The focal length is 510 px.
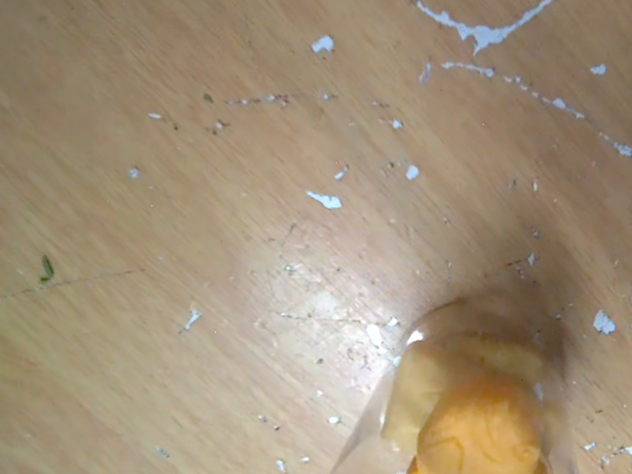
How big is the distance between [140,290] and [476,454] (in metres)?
0.141

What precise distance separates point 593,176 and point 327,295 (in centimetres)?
10.0

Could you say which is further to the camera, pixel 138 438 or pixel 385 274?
pixel 138 438

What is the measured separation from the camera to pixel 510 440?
0.373 ft

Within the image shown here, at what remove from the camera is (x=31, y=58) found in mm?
207

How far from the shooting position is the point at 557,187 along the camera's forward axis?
15.7 centimetres

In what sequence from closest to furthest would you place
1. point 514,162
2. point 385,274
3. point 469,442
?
point 469,442 < point 514,162 < point 385,274

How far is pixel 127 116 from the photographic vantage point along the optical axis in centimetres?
20.1

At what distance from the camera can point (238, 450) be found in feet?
0.694

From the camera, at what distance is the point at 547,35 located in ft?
0.500

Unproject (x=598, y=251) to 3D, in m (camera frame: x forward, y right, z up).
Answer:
(0.156, 0.094, -0.004)

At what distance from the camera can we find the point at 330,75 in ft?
0.579

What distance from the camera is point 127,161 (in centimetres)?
20.4

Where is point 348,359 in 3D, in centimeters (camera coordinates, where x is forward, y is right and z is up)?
(19.1, 1.3, -4.2)

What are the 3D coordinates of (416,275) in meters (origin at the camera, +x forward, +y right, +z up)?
(0.178, 0.036, -0.013)

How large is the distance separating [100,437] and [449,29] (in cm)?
19.5

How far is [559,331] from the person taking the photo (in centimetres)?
16.4

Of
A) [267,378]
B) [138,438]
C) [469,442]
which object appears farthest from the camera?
[138,438]

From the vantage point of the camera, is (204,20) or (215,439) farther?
(215,439)

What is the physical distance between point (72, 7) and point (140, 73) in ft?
0.086

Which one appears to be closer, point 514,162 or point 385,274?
point 514,162

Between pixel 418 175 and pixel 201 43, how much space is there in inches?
3.10

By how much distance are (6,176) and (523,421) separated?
192 millimetres
